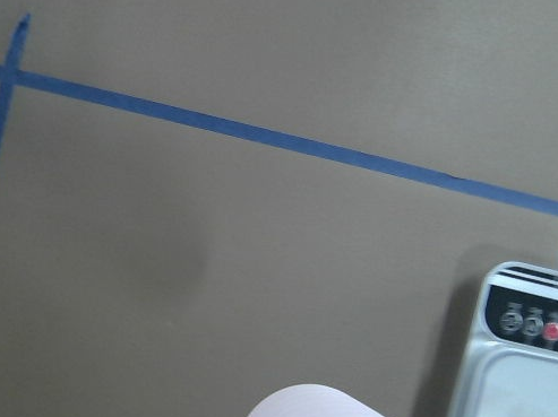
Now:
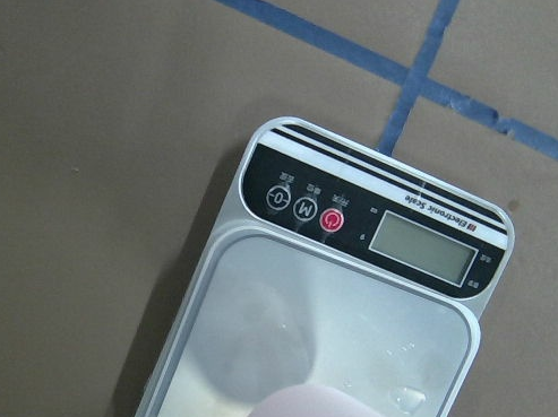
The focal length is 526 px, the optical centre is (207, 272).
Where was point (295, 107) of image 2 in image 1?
[499, 248]
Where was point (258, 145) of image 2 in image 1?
[491, 285]
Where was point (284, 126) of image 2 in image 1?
[506, 268]
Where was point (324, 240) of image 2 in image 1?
[552, 347]
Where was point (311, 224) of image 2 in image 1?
[539, 336]
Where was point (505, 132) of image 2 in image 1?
out of view
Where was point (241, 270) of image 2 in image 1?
[502, 382]
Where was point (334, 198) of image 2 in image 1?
[552, 314]
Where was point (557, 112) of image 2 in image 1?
out of view
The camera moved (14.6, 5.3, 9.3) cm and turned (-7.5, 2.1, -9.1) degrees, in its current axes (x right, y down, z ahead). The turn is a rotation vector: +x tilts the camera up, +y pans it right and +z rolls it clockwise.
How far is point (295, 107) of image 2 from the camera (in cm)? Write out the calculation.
Match in image 1: (499, 248)
Lens distortion: small
With the camera's turn undone = (499, 248) rotated by (7.5, -2.1, 9.1) degrees = (482, 224)
Parallax in x = 482 - 295 = 187 px
Pixels from centre = 482 - 207 = 275 px
Depth = (focal length × move right - pixels from centre × move ahead) / parallax = (526 × 14.6 - 275 × 9.3) / 187 = (7679.6 - 2557.5) / 187 = 5122.1 / 187 = 27.4 cm
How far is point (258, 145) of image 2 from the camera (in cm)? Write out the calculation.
Match in image 1: (491, 285)
Lens distortion: small
With the camera's turn undone = (491, 285) rotated by (7.5, -2.1, 9.1) degrees = (466, 259)
Parallax in x = 466 - 258 = 208 px
Pixels from centre = 466 - 207 = 259 px
Depth = (focal length × move right - pixels from centre × move ahead) / parallax = (526 × 14.6 - 259 × 9.3) / 208 = (7679.6 - 2408.7) / 208 = 5270.9 / 208 = 25.3 cm
